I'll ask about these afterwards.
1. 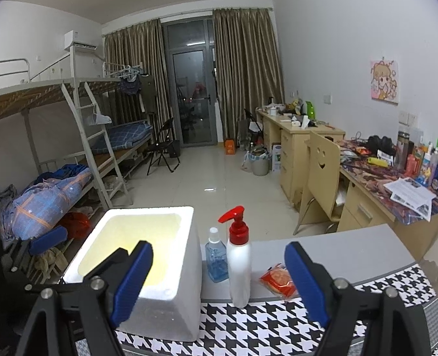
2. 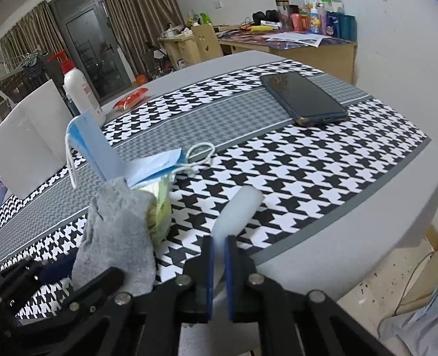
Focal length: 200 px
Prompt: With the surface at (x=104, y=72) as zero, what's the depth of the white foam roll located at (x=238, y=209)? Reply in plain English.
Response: Estimated -2.8 m.

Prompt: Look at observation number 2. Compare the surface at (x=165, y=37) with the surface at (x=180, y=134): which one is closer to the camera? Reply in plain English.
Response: Should be the surface at (x=180, y=134).

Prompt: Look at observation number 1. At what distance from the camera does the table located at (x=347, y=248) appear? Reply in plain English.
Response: That's 0.4 m.

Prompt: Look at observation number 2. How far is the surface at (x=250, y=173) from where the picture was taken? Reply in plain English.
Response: Somewhere near 0.2 m.

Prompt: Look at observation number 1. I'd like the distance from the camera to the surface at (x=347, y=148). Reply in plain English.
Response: Estimated at 1.1 m.

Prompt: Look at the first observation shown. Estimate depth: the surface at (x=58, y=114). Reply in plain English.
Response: Roughly 2.0 m.

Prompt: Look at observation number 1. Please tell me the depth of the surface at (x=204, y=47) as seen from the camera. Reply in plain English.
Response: It's roughly 3.2 m from the lens.

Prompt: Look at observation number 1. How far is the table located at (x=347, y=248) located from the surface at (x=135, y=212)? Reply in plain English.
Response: It comes to 0.5 m.

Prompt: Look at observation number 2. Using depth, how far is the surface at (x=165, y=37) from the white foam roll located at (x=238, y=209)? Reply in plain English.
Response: Somewhere around 3.1 m.

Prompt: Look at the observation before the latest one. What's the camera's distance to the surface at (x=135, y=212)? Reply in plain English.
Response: Around 0.3 m.

